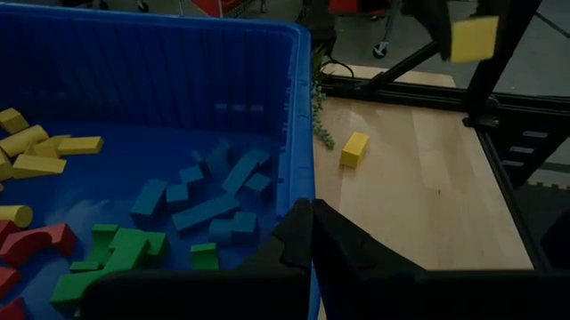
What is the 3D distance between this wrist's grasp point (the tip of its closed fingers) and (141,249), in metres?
0.282

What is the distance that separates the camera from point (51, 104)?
1.670ft

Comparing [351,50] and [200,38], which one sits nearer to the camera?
[200,38]

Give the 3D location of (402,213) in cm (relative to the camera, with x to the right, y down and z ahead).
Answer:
(16.8, 7.4, 41.8)

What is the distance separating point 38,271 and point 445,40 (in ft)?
1.629

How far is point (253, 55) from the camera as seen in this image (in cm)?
40.3

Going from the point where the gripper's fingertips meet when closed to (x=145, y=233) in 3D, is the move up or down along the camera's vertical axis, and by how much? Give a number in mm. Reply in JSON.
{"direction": "down", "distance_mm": 66}

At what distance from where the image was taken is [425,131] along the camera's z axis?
570mm

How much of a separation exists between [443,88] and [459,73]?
1959mm

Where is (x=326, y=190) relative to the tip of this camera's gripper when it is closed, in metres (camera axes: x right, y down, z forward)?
(0.052, 0.025, 0.342)

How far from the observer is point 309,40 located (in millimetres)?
345

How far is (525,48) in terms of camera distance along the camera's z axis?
2.748 meters

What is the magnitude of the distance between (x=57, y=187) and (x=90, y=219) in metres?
0.100

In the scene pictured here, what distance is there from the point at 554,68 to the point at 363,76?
8.890 feet

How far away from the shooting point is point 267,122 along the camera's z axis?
1.544 feet

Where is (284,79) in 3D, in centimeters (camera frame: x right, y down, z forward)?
(-0.3, -11.9, 41.3)

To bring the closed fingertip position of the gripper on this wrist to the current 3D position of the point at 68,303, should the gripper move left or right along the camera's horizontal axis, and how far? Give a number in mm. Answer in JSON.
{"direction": "left", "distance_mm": 229}

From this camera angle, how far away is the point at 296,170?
7.71 inches

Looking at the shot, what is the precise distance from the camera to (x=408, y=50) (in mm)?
2724

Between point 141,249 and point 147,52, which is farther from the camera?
point 147,52

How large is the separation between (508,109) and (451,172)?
0.241 m

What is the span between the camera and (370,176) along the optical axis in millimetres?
475

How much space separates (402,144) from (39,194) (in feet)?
1.969

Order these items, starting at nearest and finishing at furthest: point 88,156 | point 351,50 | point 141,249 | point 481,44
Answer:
point 481,44, point 141,249, point 88,156, point 351,50

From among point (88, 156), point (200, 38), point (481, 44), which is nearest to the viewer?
point (481, 44)

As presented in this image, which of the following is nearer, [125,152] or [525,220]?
[525,220]

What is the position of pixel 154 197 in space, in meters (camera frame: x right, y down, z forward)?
(-0.181, 0.048, 0.391)
